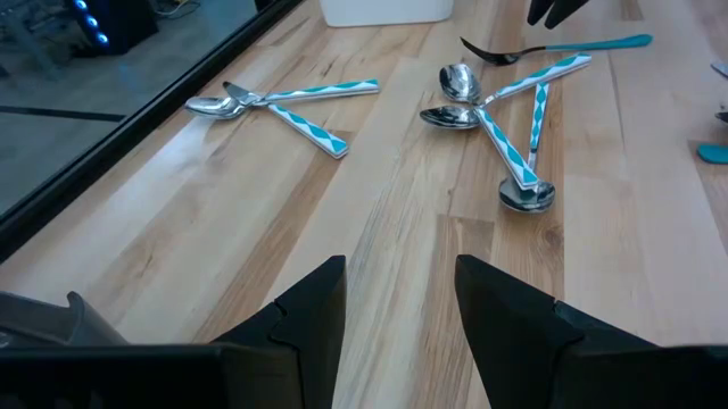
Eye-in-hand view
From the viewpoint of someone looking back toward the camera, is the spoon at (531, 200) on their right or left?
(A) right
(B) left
B
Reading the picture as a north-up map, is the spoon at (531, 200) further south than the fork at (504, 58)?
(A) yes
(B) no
A
